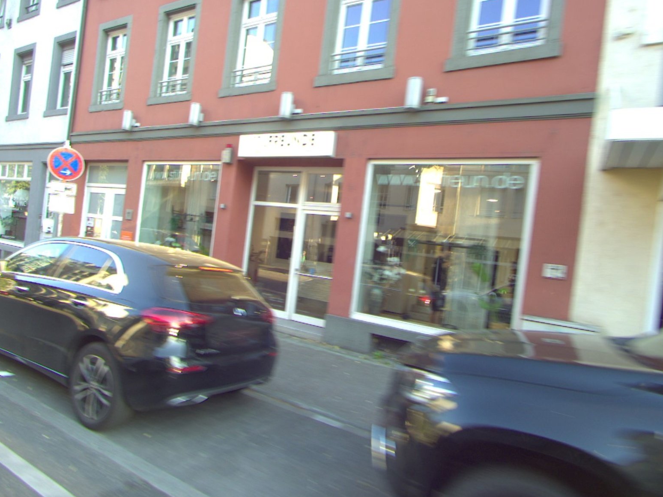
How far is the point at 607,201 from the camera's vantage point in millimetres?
5410

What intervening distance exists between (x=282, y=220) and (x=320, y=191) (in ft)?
9.71

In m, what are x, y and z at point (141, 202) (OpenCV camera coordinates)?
(-4.50, -1.04, 9.74)

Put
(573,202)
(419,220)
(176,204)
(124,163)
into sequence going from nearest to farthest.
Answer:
(573,202) → (124,163) → (176,204) → (419,220)

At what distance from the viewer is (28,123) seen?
1238 cm

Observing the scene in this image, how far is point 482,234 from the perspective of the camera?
6971 millimetres

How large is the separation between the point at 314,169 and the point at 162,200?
185 inches

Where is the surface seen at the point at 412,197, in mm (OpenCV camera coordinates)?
(1829, -1113, 9849)

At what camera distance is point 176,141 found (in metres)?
9.17

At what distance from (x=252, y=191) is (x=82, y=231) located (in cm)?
580

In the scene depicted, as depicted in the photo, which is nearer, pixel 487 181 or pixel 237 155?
pixel 487 181

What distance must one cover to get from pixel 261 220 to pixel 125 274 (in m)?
10.4

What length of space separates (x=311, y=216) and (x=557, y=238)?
4144mm

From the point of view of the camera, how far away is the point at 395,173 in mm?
7538

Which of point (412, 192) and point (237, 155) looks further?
point (412, 192)

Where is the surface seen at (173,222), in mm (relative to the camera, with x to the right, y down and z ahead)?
(-3723, -575, 9738)

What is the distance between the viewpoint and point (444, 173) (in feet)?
23.1

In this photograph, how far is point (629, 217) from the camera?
208 inches

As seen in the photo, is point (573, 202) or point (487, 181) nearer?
point (573, 202)

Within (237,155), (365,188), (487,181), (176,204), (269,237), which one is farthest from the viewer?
(269,237)

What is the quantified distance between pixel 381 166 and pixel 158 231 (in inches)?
250

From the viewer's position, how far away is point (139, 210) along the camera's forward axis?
974 centimetres

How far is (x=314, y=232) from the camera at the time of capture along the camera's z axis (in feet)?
41.8
